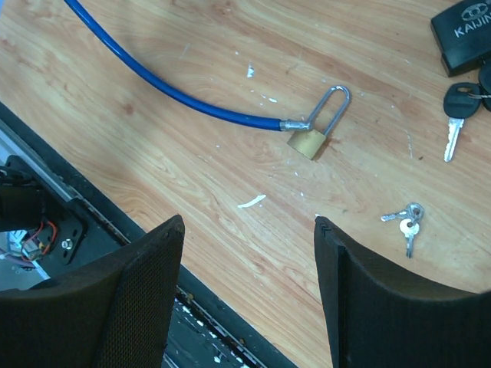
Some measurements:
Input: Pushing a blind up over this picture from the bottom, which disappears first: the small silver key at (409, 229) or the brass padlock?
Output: the small silver key
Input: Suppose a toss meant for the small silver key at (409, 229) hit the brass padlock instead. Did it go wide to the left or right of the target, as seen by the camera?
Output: left
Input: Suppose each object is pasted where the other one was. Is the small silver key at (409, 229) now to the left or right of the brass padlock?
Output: left
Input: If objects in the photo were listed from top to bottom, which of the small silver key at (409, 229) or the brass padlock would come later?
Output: the small silver key
